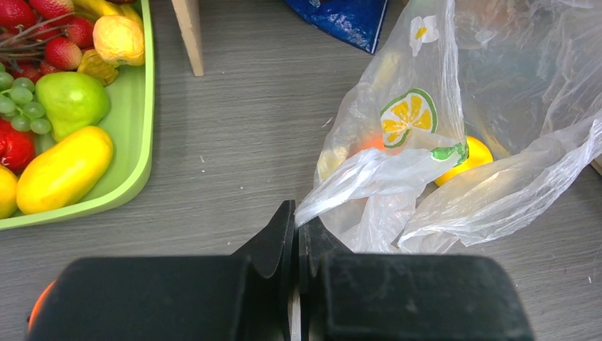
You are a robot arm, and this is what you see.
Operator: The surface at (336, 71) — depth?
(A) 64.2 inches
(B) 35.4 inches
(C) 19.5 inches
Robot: C
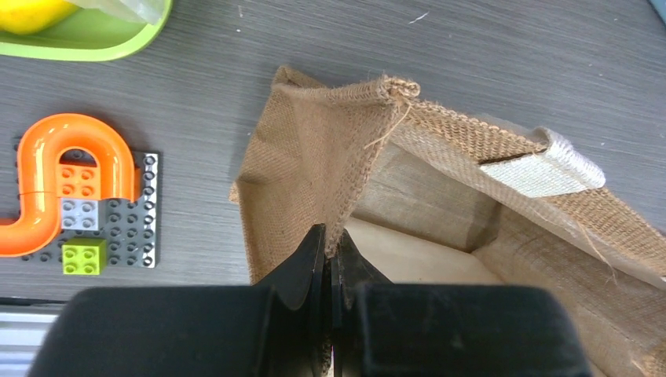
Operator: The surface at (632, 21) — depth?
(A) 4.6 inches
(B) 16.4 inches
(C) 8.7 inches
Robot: B
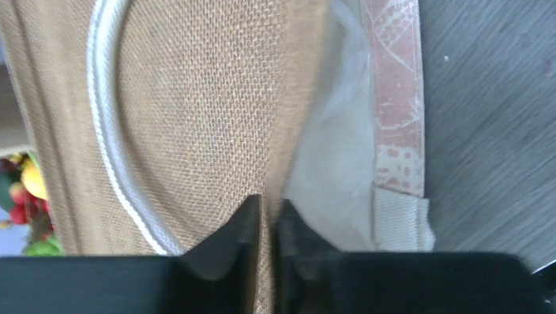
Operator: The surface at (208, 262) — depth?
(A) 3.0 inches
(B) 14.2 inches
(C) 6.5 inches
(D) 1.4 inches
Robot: A
